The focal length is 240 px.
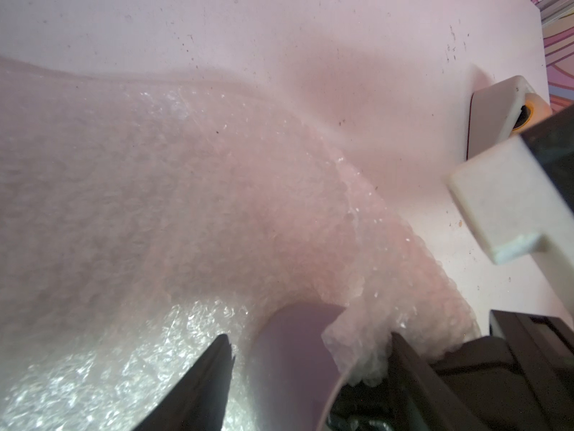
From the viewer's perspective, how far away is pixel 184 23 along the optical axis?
0.15 metres

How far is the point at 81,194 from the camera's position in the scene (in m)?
0.13

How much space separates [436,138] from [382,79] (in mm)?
88

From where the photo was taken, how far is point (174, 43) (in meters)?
0.15

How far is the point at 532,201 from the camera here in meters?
0.07

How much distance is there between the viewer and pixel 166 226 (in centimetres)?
14.2

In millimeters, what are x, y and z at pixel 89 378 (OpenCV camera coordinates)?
(-95, 74, 125)

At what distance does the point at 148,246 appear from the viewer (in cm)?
13.8

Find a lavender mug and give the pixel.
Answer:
(292, 358)

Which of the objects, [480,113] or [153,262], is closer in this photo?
[153,262]

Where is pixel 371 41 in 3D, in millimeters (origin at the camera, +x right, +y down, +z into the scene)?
(79, -152, 217)

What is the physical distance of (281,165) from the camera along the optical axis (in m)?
0.17

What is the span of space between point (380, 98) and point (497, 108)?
6.20 inches

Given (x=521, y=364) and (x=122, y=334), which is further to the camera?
(x=122, y=334)

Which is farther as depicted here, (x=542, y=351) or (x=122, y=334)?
(x=122, y=334)

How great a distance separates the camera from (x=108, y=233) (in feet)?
0.43

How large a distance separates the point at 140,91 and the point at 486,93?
354mm

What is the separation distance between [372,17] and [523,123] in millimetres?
196
